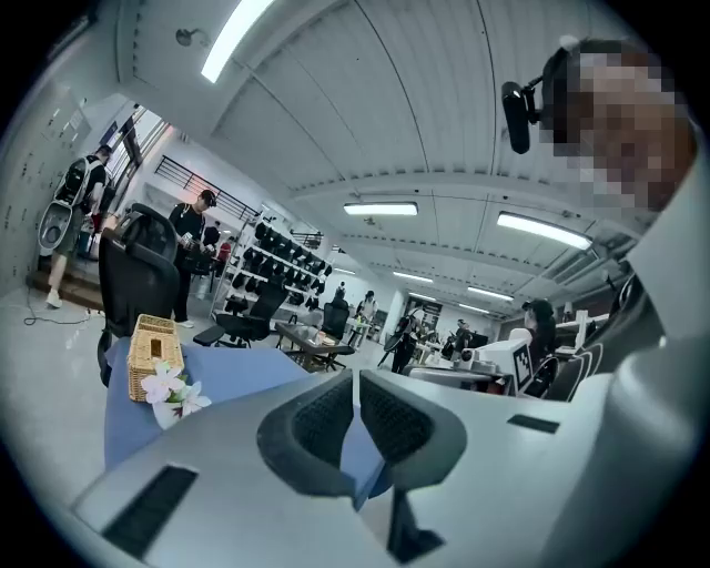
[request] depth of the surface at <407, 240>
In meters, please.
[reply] 3.59
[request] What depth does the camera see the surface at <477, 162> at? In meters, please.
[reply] 1.28
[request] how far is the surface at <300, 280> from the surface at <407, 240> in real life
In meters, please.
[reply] 2.50
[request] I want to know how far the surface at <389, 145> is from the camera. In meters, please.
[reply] 1.56
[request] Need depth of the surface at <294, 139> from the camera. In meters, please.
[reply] 1.79
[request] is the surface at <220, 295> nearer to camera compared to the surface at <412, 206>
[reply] No.
